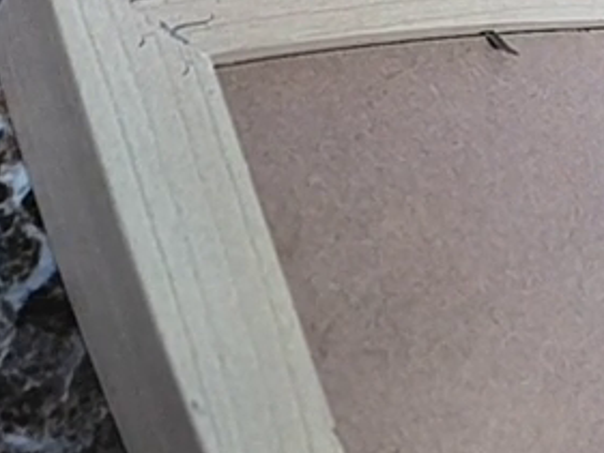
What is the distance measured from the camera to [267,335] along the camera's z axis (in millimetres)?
88

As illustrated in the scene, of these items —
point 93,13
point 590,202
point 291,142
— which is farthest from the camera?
point 590,202

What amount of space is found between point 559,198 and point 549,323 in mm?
26

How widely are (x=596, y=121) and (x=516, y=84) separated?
0.095ft

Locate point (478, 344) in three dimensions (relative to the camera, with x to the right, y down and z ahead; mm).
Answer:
(30, 20, 122)

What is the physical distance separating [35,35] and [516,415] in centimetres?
9.9

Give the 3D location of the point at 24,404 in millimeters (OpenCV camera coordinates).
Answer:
(-37, 23, 91)

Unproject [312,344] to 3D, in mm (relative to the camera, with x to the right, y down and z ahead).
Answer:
(1, 16, 102)

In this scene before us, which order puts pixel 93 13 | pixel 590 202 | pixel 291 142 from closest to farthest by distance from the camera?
pixel 93 13, pixel 291 142, pixel 590 202

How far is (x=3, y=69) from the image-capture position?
9.5cm

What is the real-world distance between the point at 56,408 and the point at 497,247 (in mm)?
80

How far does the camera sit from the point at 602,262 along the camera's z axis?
150mm

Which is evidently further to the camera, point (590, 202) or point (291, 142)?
point (590, 202)

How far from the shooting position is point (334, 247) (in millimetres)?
107

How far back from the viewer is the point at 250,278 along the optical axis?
8.8 cm

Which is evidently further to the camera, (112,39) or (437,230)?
(437,230)

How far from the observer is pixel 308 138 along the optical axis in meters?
0.108

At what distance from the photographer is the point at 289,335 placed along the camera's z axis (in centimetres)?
8.9

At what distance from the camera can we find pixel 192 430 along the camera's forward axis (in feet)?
0.264

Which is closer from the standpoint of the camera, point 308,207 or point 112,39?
point 112,39

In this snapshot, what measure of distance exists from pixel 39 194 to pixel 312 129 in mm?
40

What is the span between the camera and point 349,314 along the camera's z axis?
0.107 meters
